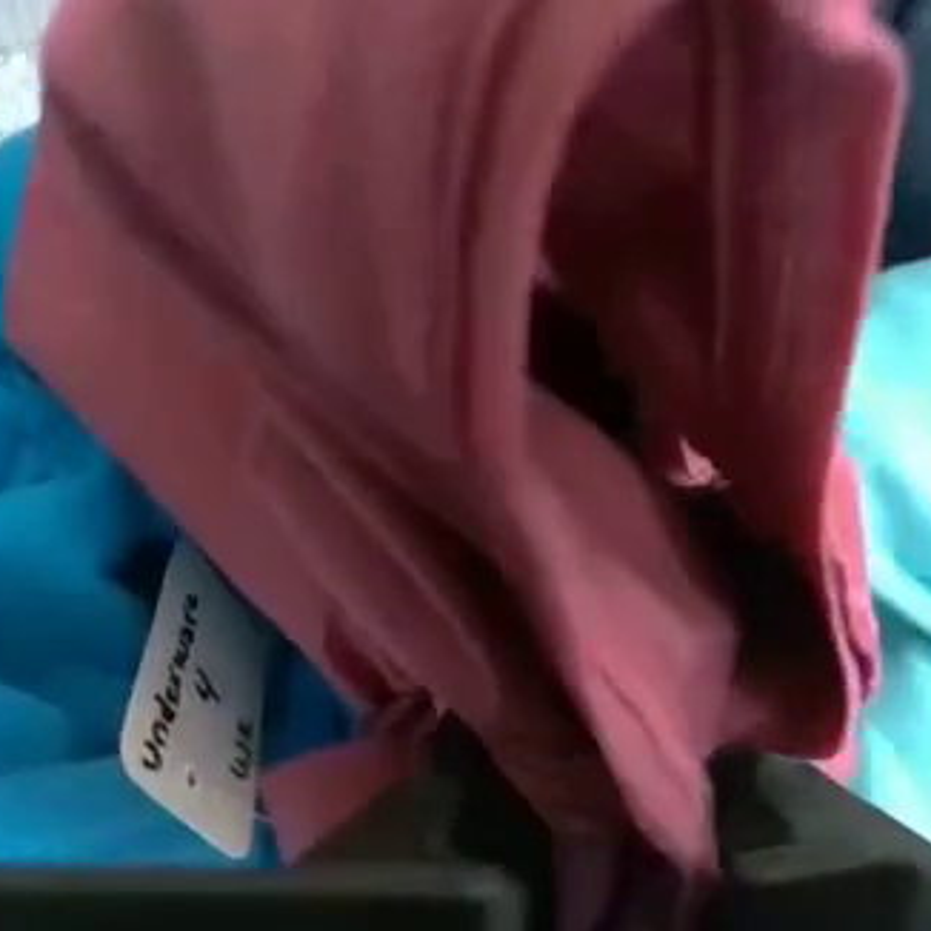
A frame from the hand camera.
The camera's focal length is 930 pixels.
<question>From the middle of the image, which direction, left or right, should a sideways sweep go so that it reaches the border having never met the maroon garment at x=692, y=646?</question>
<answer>left</answer>
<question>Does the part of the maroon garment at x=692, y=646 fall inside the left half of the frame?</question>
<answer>no</answer>
